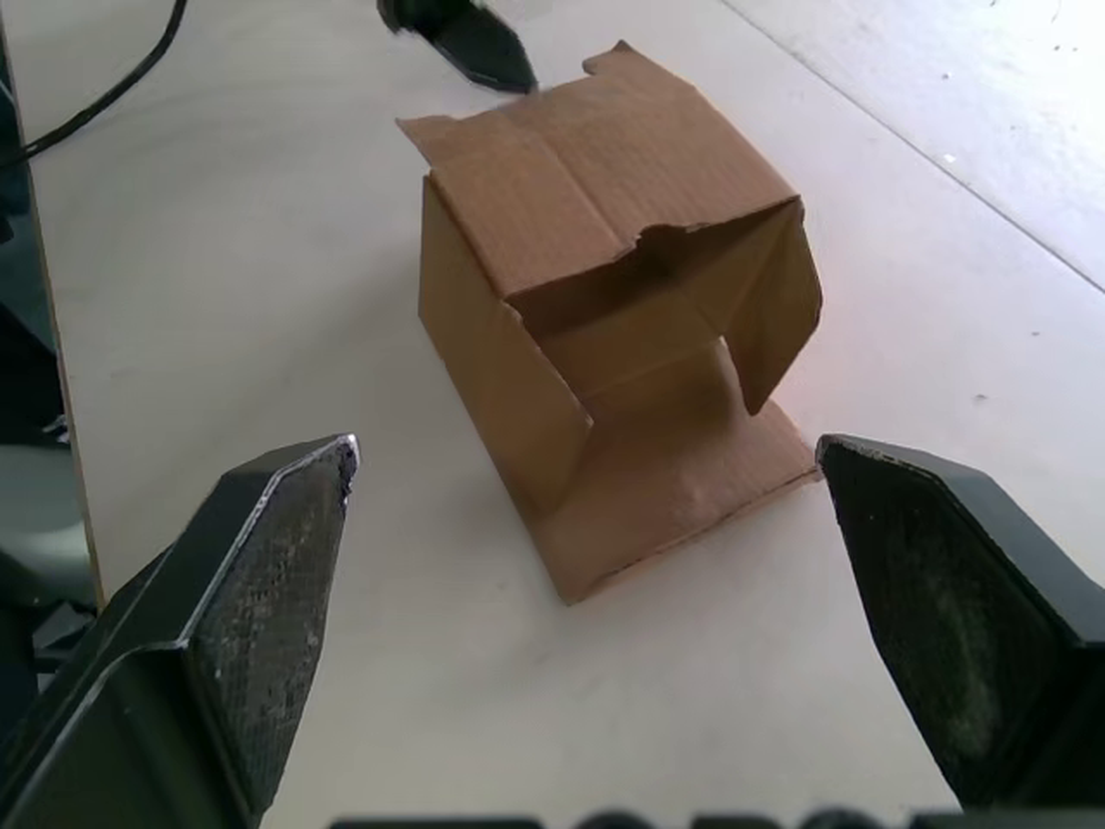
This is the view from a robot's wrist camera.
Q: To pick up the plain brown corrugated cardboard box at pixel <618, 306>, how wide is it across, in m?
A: 0.119
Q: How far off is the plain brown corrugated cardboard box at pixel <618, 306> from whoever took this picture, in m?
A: 0.248
